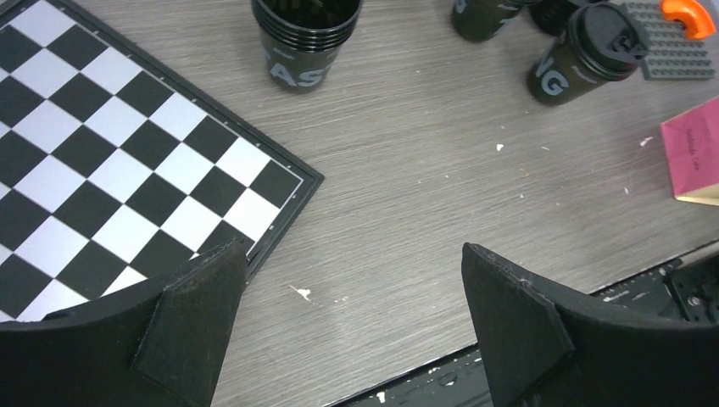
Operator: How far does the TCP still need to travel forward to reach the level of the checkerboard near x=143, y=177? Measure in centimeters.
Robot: 14 cm
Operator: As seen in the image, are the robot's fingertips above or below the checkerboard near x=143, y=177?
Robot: below
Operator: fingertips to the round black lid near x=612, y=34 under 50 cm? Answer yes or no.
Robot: yes
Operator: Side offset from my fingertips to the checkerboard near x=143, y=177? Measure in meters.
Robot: left 0.18 m
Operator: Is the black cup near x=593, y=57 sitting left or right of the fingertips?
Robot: right
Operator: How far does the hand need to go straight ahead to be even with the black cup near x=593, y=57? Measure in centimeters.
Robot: 27 cm
